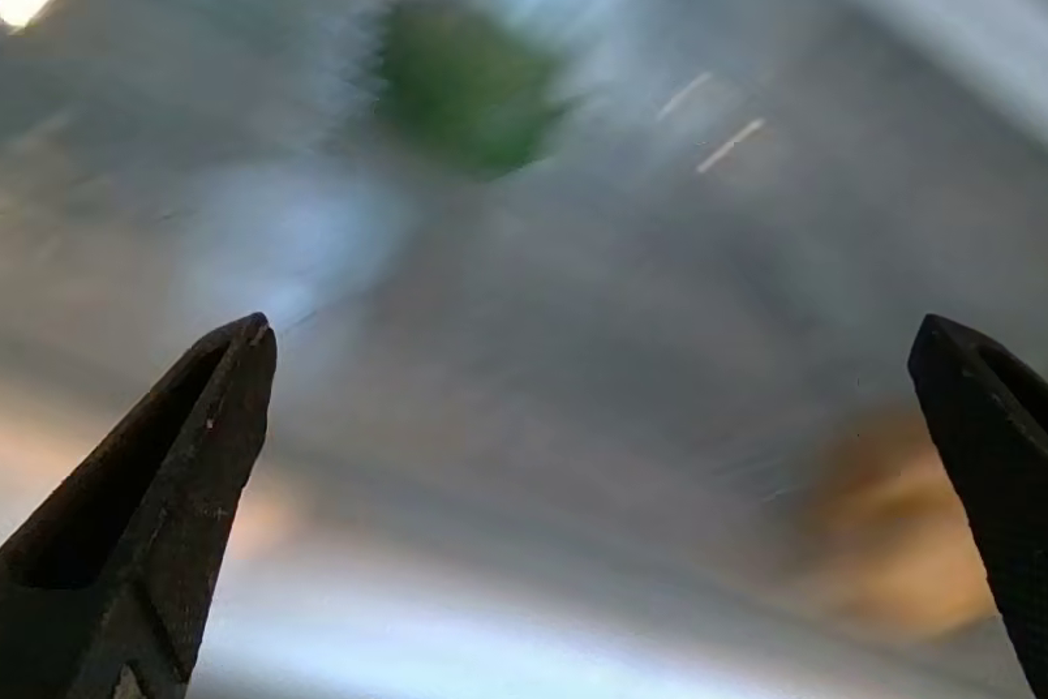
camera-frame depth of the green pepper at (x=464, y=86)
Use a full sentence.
The camera is separated from the green pepper at (x=464, y=86) by 16.7 centimetres.
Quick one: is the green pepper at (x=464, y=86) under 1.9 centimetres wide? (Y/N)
N
